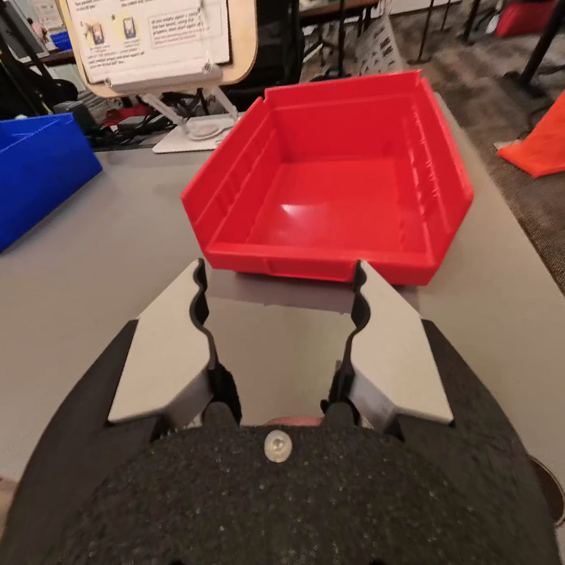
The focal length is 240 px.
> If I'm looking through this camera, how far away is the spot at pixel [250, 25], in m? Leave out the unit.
0.360
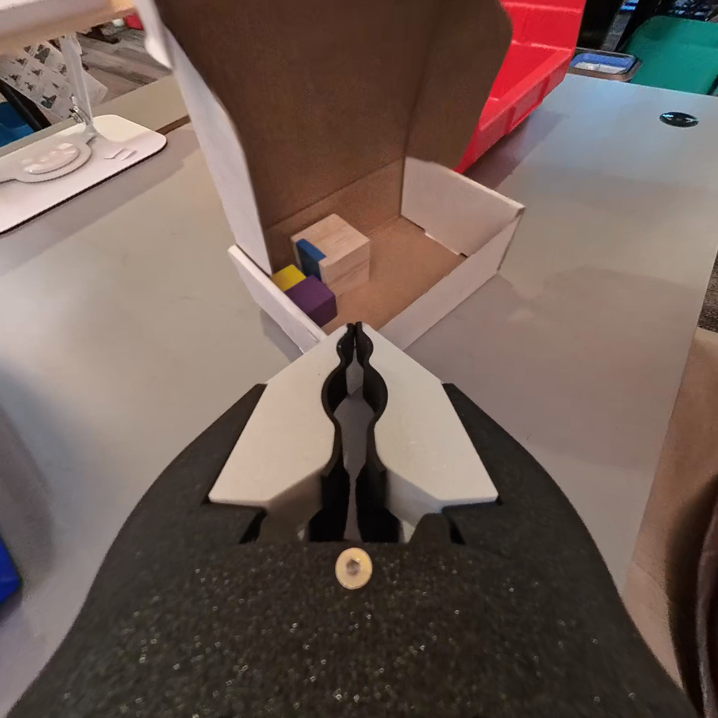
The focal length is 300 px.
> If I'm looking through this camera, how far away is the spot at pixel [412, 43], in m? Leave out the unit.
0.165
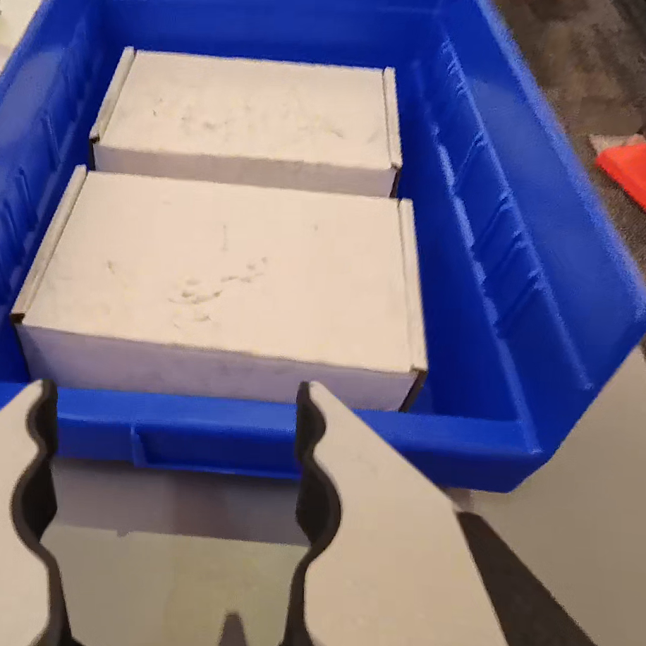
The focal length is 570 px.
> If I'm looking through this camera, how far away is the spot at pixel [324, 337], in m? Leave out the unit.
0.222
